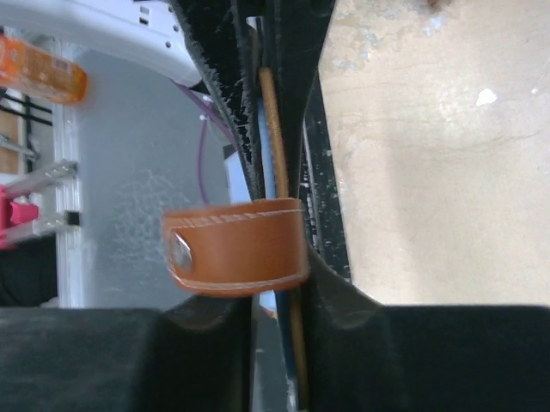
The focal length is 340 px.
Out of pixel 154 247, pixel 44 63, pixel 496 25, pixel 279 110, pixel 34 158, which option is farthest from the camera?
pixel 34 158

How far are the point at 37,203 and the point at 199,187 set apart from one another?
0.513 metres

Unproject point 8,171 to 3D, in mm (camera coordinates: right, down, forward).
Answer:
(-1739, -251, 2124)

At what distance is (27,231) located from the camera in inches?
29.01

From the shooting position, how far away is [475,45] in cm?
36.6

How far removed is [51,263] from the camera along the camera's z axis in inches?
37.08

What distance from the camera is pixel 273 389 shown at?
1.477 ft

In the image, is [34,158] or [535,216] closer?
[535,216]

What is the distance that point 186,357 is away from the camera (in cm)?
4.1

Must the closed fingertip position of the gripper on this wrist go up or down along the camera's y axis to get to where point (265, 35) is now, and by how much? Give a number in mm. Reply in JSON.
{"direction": "up", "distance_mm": 66}

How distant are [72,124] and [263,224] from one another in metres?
0.807

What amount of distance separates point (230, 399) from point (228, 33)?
89 millimetres

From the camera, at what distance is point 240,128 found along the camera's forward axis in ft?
0.356

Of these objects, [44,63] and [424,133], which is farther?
[44,63]

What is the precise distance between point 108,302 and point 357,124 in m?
0.548

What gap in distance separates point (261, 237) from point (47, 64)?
0.747m

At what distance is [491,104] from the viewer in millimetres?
355

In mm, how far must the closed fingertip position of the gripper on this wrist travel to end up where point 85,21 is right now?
281

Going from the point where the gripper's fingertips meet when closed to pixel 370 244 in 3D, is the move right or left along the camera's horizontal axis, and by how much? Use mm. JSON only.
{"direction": "right", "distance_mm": 110}

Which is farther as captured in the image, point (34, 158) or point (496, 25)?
point (34, 158)

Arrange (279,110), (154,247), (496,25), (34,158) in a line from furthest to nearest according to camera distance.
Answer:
(34,158) > (154,247) > (496,25) > (279,110)

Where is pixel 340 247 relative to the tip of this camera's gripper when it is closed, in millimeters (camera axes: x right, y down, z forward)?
(77, 31, 277)

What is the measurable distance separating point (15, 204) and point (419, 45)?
0.903 meters

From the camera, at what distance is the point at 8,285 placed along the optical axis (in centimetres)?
90.3

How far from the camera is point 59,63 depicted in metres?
0.645

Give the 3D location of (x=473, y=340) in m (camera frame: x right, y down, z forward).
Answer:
(0.019, 0.013, 0.032)

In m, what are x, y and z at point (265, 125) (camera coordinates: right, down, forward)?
(-0.005, -0.027, 0.109)
